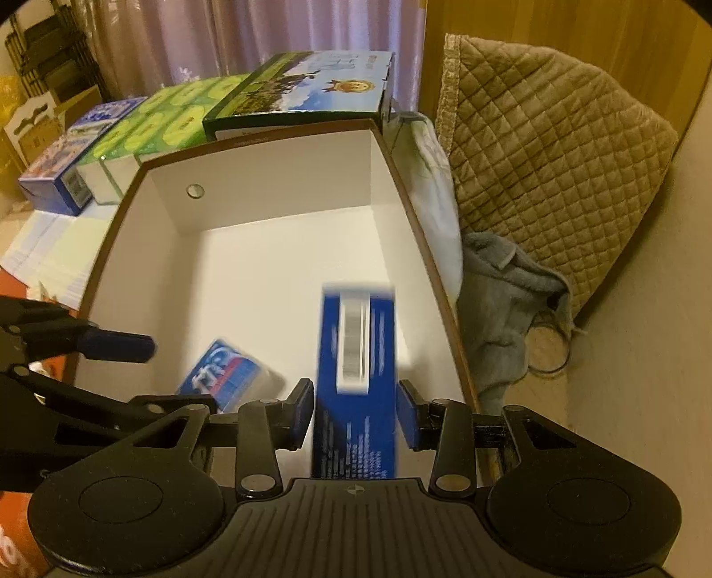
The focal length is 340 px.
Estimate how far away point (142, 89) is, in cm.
120.2
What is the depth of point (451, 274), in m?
0.338
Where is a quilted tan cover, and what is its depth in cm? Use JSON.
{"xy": [560, 161], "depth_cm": 40.6}
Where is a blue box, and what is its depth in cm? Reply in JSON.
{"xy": [354, 420], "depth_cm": 11.4}
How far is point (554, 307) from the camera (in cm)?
59.6
